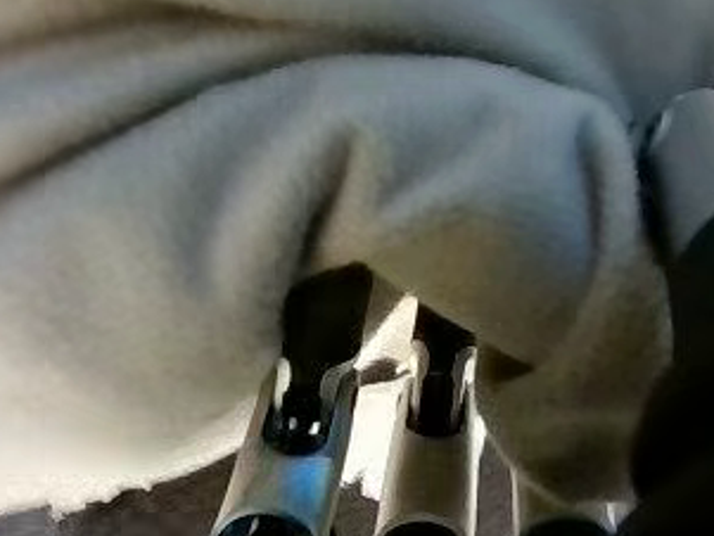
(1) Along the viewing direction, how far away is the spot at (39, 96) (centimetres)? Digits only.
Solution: 8.2
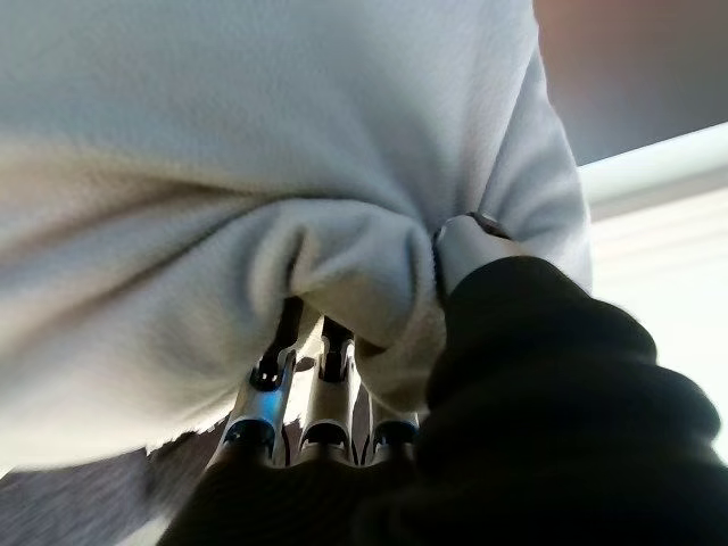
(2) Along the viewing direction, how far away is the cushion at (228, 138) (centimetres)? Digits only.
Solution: 7.5
